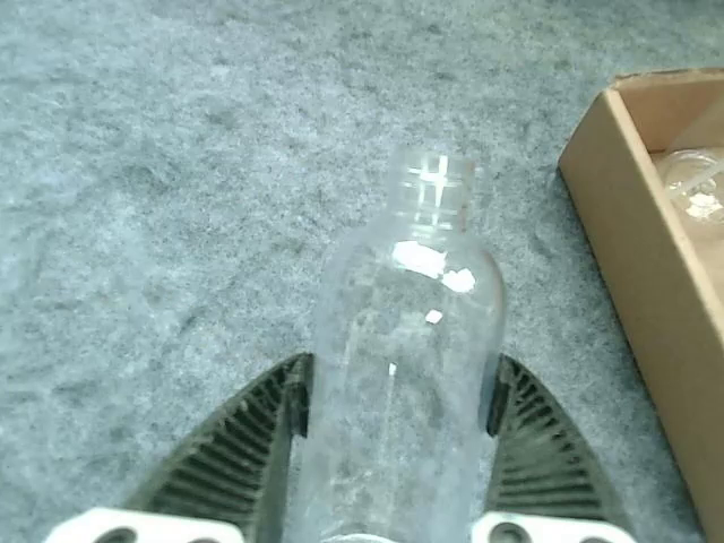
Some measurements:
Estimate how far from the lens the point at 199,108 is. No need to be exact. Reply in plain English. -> From where the picture was taken, the point at 199,108 is about 20 centimeters away.
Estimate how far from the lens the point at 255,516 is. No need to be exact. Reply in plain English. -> From where the picture was taken, the point at 255,516 is about 8 centimeters away.
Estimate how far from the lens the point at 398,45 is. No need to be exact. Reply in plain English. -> From where the picture was taken, the point at 398,45 is about 22 centimeters away.
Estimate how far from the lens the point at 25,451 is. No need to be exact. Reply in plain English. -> From where the picture was taken, the point at 25,451 is about 15 centimeters away.
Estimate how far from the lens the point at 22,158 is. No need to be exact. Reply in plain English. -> From where the picture was taken, the point at 22,158 is about 18 centimeters away.
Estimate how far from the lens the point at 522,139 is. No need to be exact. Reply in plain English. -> From where the picture was taken, the point at 522,139 is about 21 centimeters away.
